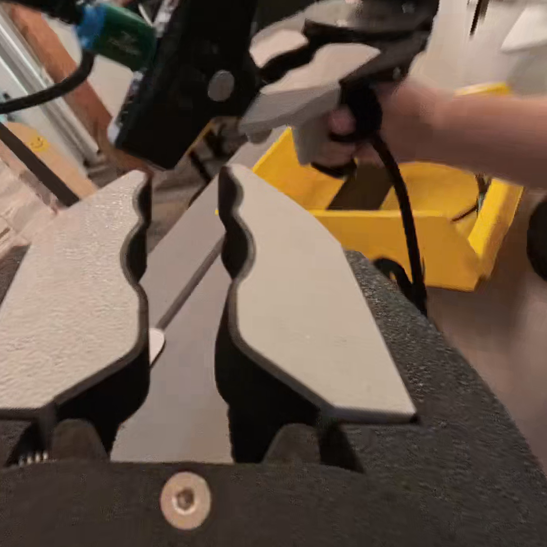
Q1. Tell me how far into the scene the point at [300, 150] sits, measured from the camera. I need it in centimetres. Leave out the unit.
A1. 24.3

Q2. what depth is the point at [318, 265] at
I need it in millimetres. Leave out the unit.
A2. 94

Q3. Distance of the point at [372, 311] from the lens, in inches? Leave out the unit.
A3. 3.4

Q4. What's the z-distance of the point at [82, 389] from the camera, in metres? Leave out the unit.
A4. 0.064

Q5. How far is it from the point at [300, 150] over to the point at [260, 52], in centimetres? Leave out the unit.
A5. 6.5

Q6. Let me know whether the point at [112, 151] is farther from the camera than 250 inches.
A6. no

